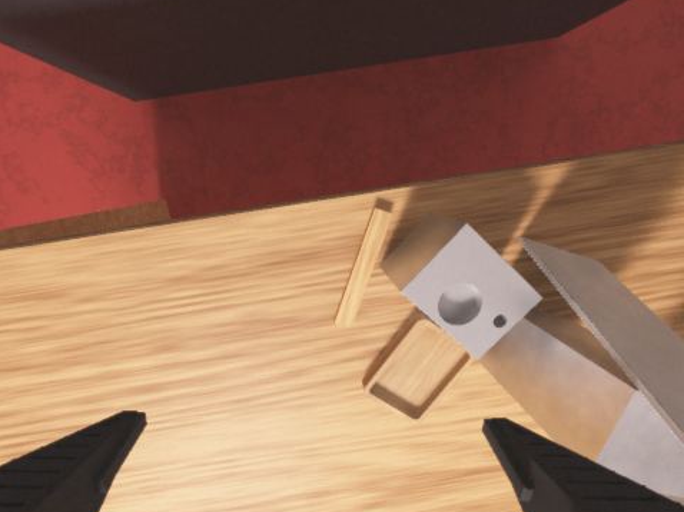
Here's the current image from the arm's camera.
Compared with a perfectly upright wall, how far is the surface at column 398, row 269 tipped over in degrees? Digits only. 0
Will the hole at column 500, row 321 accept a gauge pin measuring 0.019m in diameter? No.
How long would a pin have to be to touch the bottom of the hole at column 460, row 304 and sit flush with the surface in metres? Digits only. 0.013
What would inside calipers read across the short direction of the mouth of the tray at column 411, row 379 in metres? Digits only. 0.063
